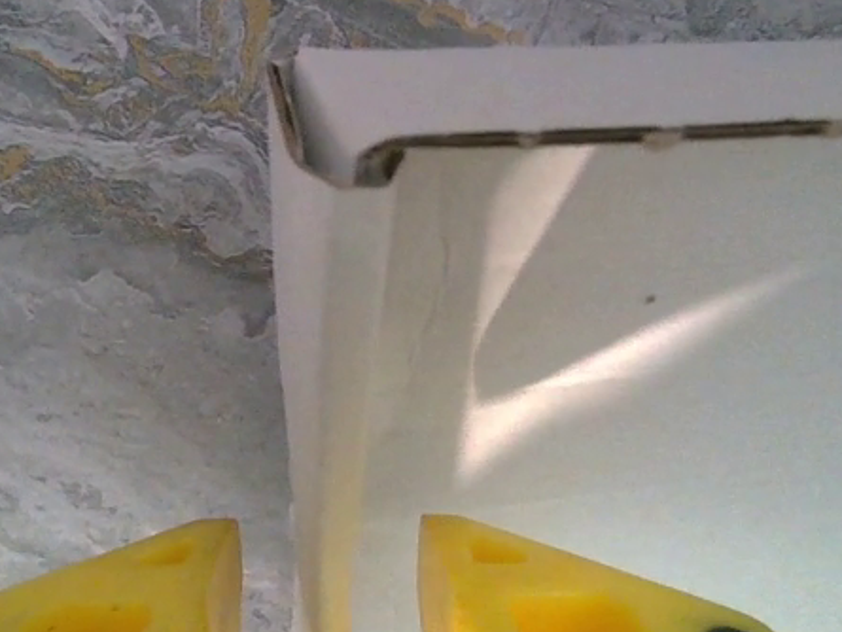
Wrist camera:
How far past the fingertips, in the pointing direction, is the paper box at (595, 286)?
4.3 cm
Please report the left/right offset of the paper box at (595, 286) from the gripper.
4.5 cm right
